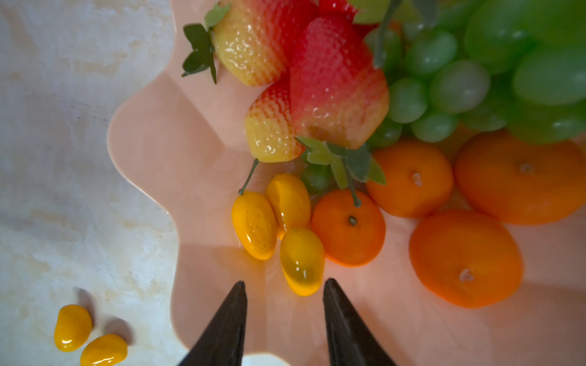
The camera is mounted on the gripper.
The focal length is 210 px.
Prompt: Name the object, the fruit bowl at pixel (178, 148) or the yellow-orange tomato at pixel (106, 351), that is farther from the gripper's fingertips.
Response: the yellow-orange tomato

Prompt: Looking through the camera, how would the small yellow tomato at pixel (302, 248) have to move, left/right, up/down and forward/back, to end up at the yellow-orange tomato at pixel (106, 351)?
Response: 6.6 inches left; 4.4 inches down; 3.0 inches forward

